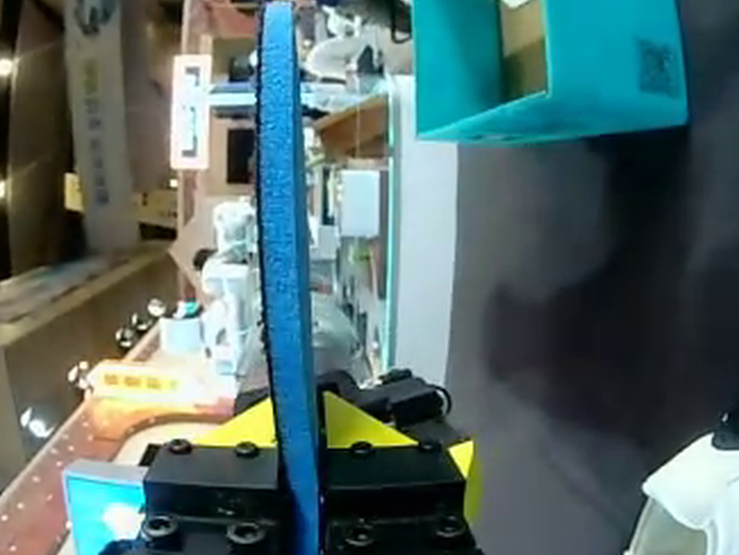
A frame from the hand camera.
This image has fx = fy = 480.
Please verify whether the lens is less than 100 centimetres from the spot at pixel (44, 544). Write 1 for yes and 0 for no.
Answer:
0
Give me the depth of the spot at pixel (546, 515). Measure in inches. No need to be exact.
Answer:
The depth is 21 inches.
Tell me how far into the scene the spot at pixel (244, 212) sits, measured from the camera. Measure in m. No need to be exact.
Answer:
About 1.97 metres.
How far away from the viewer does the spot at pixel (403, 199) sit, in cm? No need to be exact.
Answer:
The camera is 134 centimetres from the spot at pixel (403, 199).
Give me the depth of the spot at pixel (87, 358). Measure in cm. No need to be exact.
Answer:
The camera is 536 centimetres from the spot at pixel (87, 358).
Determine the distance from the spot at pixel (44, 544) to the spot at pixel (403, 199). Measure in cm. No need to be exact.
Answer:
Close to 354 centimetres.
